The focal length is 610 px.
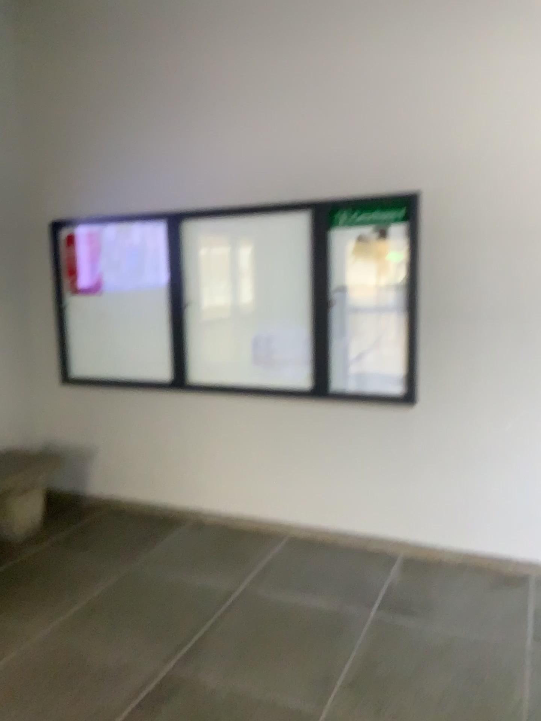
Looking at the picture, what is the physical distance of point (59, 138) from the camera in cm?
412

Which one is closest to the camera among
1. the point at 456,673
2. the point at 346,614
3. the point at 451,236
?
the point at 456,673

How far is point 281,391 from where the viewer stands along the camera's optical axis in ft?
12.0

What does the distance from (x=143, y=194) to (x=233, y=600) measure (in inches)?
98.3

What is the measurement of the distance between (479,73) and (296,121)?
3.23 ft

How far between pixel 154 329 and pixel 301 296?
1058 millimetres

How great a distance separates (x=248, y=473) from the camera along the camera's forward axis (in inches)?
152

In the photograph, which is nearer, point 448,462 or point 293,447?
point 448,462

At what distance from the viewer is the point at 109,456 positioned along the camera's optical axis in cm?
429

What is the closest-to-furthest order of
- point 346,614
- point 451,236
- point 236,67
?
point 346,614, point 451,236, point 236,67

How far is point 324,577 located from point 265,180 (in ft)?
7.31

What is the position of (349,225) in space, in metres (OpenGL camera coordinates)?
(0.44, 0.70, -3.37)

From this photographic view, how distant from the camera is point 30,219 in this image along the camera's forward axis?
4219 millimetres

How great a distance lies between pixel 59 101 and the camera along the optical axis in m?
4.08

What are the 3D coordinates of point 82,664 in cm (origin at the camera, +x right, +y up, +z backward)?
(-77, -128, -249)

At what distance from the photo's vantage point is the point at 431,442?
3.34 metres

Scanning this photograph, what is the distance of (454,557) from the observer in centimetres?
329

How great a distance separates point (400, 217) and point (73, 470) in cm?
284

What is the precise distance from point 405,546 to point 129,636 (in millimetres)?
1589

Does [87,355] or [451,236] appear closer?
[451,236]

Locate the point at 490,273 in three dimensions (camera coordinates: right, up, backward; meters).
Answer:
(1.13, 0.40, -3.10)

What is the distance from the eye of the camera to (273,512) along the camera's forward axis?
3.81 m

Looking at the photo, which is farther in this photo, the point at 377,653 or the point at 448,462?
the point at 448,462
